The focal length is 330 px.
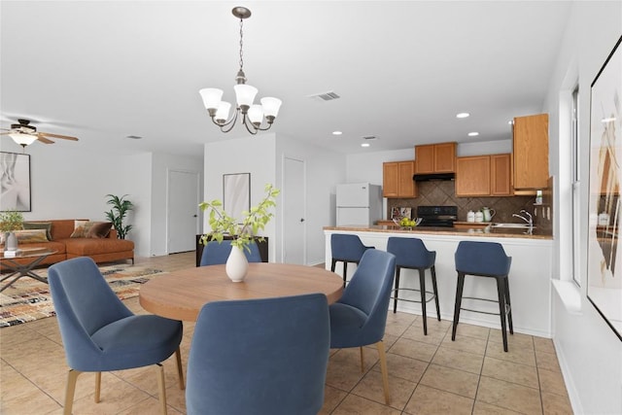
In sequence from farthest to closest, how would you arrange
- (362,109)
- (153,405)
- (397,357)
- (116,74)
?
1. (362,109)
2. (116,74)
3. (397,357)
4. (153,405)

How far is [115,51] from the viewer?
273 cm

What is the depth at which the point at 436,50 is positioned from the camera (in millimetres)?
2701

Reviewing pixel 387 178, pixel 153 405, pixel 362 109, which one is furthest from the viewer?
pixel 387 178

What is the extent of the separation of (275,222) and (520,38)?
4.09 meters

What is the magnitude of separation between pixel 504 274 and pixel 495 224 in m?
3.50

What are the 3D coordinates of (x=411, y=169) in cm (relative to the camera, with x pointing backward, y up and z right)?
(-673, 77, 204)

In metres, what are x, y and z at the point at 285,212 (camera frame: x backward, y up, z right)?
(-5.77, -0.08, -0.45)

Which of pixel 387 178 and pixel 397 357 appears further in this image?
pixel 387 178

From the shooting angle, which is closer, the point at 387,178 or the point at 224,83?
the point at 224,83

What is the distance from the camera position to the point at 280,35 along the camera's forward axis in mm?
2457

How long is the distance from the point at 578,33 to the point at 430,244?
2.21 meters

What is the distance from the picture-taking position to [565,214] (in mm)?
2486

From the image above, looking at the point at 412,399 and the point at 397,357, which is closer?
the point at 412,399

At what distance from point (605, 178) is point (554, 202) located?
1.71 meters

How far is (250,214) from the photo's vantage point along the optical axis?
2.00 m

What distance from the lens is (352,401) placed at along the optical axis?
1.98 meters

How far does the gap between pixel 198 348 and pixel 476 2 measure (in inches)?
96.9

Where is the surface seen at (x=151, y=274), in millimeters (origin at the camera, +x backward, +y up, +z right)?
(-5590, -1130, -2693)

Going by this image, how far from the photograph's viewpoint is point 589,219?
1.51m

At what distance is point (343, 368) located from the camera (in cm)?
239

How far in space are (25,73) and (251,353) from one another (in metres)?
3.73

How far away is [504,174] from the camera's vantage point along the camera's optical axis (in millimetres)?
5836
